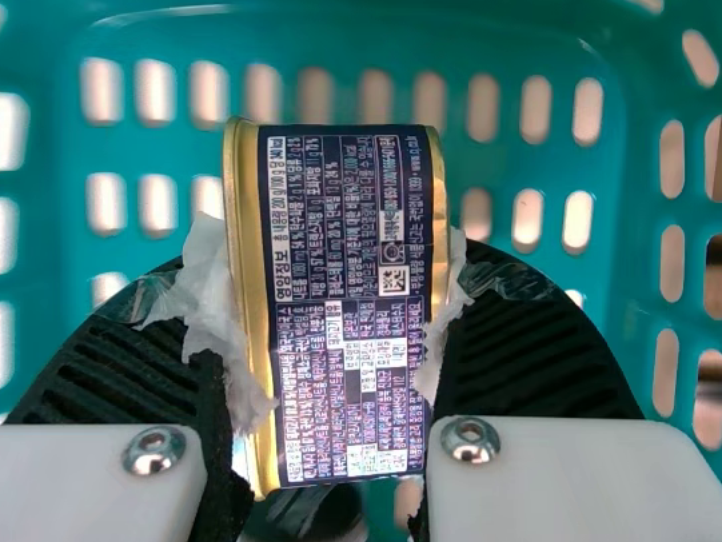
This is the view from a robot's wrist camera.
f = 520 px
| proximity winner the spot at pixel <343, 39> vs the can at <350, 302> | The can at <350, 302>. |
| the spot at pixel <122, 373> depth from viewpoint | 9.0 centimetres. |
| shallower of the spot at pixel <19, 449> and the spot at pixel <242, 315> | The spot at pixel <19, 449>. |
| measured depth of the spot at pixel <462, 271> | 11.5 centimetres. |
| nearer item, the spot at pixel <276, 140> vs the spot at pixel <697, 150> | The spot at pixel <276, 140>. |
